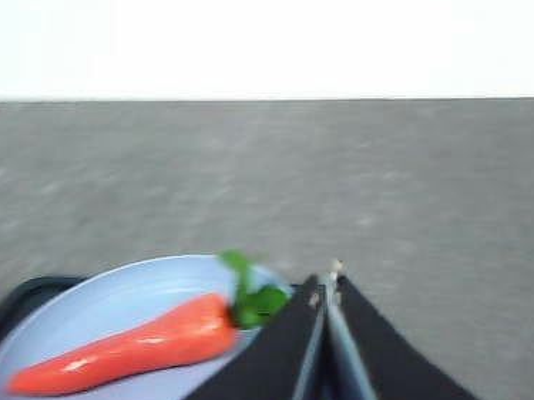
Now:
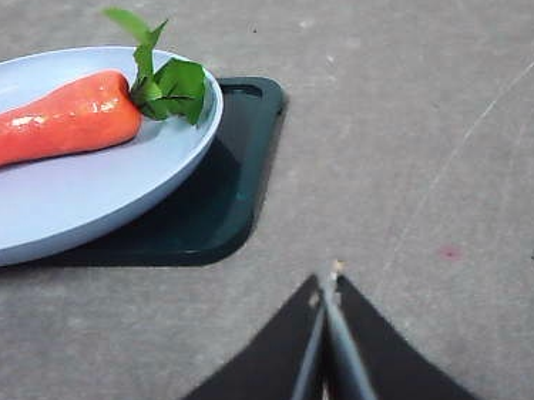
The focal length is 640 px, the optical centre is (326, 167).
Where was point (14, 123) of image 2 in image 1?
[135, 343]
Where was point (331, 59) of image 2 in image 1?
[390, 264]
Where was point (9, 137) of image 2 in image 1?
[130, 356]
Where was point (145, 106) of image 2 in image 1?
[240, 324]
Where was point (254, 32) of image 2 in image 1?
[321, 229]
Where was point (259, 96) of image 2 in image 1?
hidden
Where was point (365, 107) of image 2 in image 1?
[423, 322]
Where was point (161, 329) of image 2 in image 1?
out of view
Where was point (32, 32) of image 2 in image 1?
[128, 218]
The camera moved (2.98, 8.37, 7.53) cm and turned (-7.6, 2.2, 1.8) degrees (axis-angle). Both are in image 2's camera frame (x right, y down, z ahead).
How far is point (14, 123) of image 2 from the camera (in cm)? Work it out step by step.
Same point in image 1: (135, 343)
Lens distortion: small
Without the rotation = (135, 343) rotated by (7.6, -2.2, -1.8) degrees = (118, 262)
Shift in y = 262 - 123 = 139 px
Pixels from centre = 262 - 167 = 95 px
Depth = (focal length * move down - pixels from centre * move ahead) / shift = (640 * 8.37 - 95 * 7.53) / 139 = (5356.8 - 715.35) / 139 = 4641.45 / 139 = 33.4 cm
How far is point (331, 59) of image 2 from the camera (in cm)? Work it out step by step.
Same point in image 1: (390, 264)
Lens distortion: small
Without the rotation = (390, 264) rotated by (7.6, -2.2, -1.8) degrees = (366, 177)
Shift in y = 177 - 59 = 118 px
Pixels from centre = 177 - 167 = 10 px
Depth = (focal length * move down - pixels from centre * move ahead) / shift = (640 * 8.37 - 10 * 7.53) / 118 = (5356.8 - 75.3) / 118 = 5281.5 / 118 = 44.8 cm
